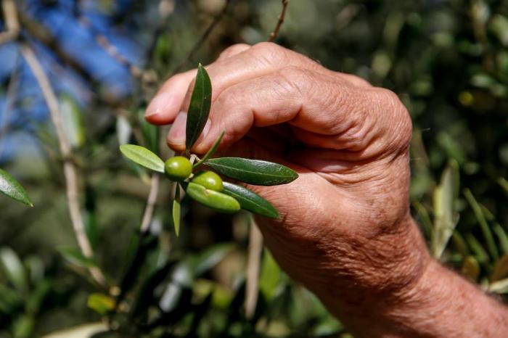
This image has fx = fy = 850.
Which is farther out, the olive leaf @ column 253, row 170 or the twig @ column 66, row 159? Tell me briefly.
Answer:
Farther: the twig
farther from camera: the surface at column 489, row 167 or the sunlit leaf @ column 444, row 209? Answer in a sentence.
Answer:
The surface at column 489, row 167, it's more distant.
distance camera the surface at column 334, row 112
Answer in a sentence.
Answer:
The camera is 38.9 cm from the surface at column 334, row 112.
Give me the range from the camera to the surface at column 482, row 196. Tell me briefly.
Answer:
Estimated at 61.8 cm.
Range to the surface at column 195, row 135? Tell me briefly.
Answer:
Looks like 35.9 cm.
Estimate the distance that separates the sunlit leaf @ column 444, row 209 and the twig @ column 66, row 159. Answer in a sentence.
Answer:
I get 24.5 cm.
